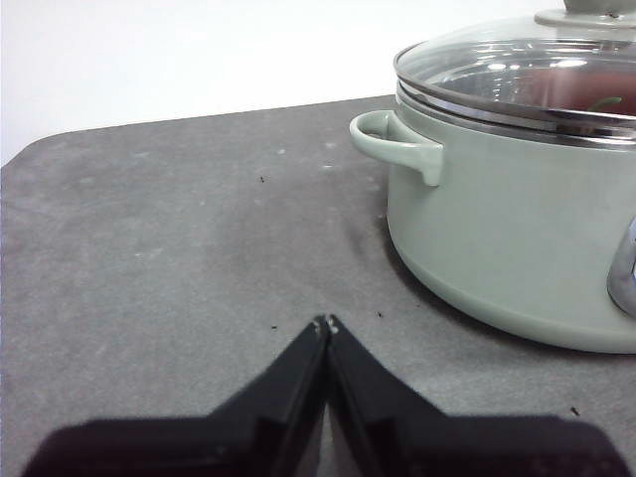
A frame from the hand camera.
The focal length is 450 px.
I need to know if the surface at (153, 145) is closer than 1000 millimetres to the camera. Reply YES or NO. Answer: YES
Could you figure out which of the surface at (411, 433) and the surface at (517, 364) is farther away? Answer: It would be the surface at (517, 364).
Would the surface at (140, 314) be farther from the viewpoint than the surface at (604, 245)? Reply YES or NO. Answer: YES
What distance is the surface at (3, 314) from the camera at? Measure in millimeters. Answer: About 339 millimetres from the camera.
What is the distance between the surface at (411, 433) and the surface at (140, 314), measured point to point? Measure in millimeters. Answer: About 312 millimetres.
please estimate depth for the surface at (483, 224)
Measure in millimeters. Answer: Looks like 241 millimetres.
Distance, the surface at (604, 245) to the surface at (153, 145)? Measure in millimeters. Answer: Close to 582 millimetres.
